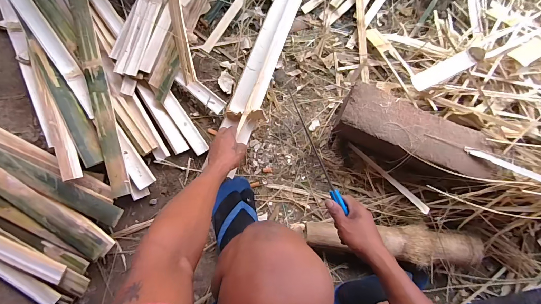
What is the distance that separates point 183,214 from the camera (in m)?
0.37

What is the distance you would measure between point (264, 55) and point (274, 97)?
4.43 inches

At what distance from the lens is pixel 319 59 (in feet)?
2.47

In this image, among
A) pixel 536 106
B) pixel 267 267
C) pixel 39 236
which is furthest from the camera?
pixel 536 106

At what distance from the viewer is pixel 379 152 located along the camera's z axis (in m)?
0.69

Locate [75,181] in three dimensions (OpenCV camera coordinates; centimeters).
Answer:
(-42.9, 6.5, 60.1)

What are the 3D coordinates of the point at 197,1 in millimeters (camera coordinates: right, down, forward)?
(-194, -401, 716)

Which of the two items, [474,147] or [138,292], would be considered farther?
[474,147]

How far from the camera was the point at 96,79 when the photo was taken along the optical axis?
0.61 metres

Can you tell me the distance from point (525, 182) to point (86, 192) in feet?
3.07

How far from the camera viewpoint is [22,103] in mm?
652

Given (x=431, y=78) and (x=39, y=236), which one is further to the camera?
(x=431, y=78)

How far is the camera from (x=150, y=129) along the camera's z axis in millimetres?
655

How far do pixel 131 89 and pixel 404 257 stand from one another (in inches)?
30.13

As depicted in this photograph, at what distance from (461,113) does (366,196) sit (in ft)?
0.98

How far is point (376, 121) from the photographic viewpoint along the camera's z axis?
24.27 inches

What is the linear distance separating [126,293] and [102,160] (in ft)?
1.45

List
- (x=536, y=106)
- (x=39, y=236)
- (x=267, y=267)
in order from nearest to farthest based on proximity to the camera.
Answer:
(x=267, y=267) → (x=39, y=236) → (x=536, y=106)

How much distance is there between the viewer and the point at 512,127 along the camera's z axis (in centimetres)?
61.8

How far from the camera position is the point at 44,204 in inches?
22.48

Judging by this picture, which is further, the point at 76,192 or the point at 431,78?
the point at 431,78

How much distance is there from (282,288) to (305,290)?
23 mm

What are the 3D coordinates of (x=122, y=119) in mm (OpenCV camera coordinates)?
(-343, -75, 630)
